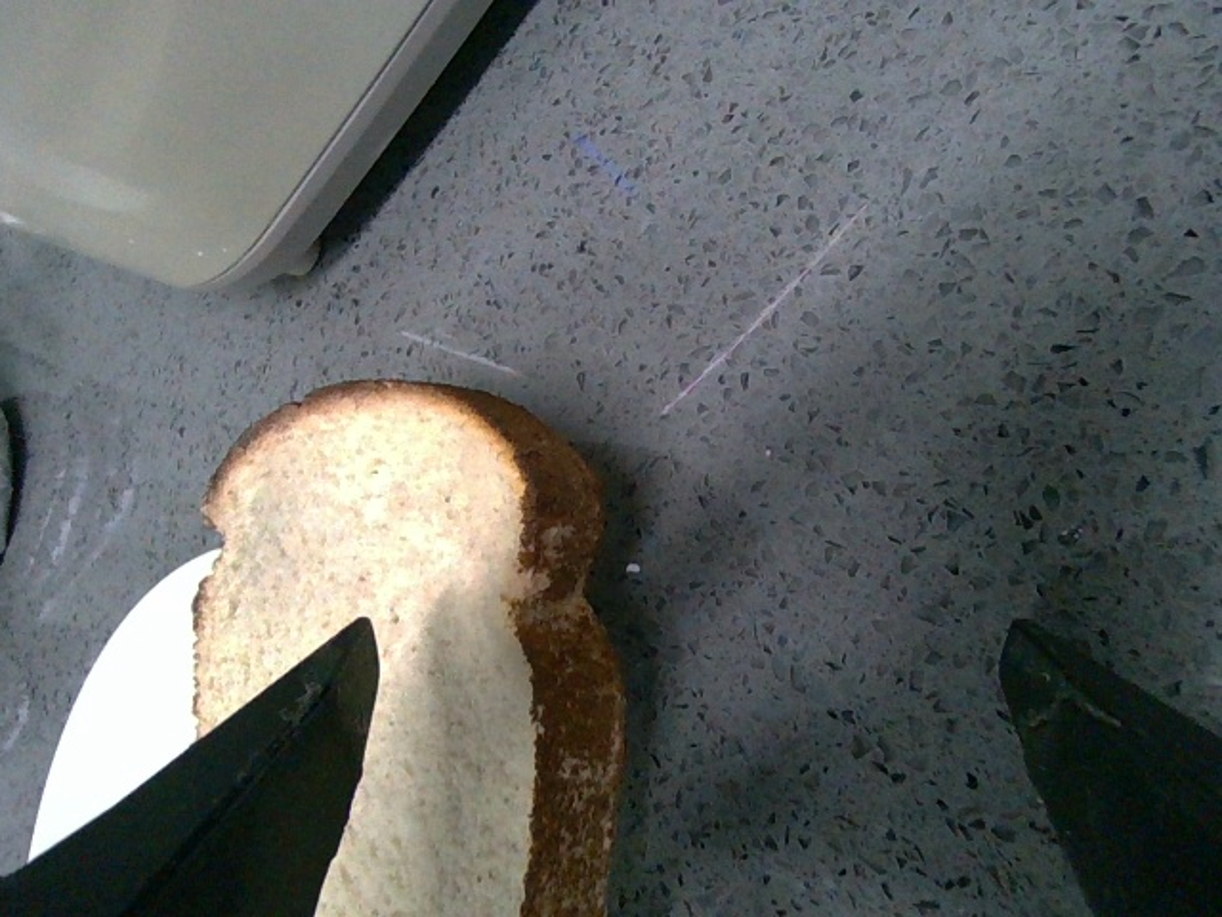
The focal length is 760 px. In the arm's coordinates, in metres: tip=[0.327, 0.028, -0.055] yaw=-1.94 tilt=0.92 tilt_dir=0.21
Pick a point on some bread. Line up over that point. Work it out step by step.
Bread: pixel (426, 511)
Spot straight below the gripper: (762, 637)
Offset right in the image ≈ -0.040 m
Offset up in the image ≈ 0.019 m
Image right, in the arm's axes = (cos(yaw), sin(yaw)) = (cos(-1.94), sin(-1.94)) = (-0.361, -0.933)
Image up, in the arm's axes = (-sin(yaw), cos(yaw)) = (0.933, -0.361)
Move = offset right * image right + offset up * image up = -0.040 * (-0.361, -0.933) + 0.019 * (0.933, -0.361) = (0.032, 0.030) m
New position = tip + move = (0.327, 0.028) + (0.032, 0.030) = (0.359, 0.058) m
Length of the move = sqrt(0.032^2 + 0.030^2) = 0.044 m
Lined up before moving (within 0.02 m)? 0.044 >= 0.02, so no
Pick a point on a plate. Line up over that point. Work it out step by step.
Plate: pixel (128, 726)
Spot straight below the gripper: (762, 637)
Offset right in the image ≈ -0.171 m
Offset up in the image ≈ -0.027 m
Image right, in the arm's axes = (cos(yaw), sin(yaw)) = (cos(-1.94), sin(-1.94)) = (-0.361, -0.933)
Image up, in the arm's axes = (-sin(yaw), cos(yaw)) = (0.933, -0.361)
Move = offset right * image right + offset up * image up = -0.171 * (-0.361, -0.933) + (-0.027) * (0.933, -0.361) = (0.037, 0.169) m
New position = tip + move = (0.327, 0.028) + (0.037, 0.169) = (0.364, 0.197) m
Length of the move = sqrt(0.037^2 + 0.169^2) = 0.173 m
Lined up before moving (within 0.02 m)? 0.173 >= 0.02, so no
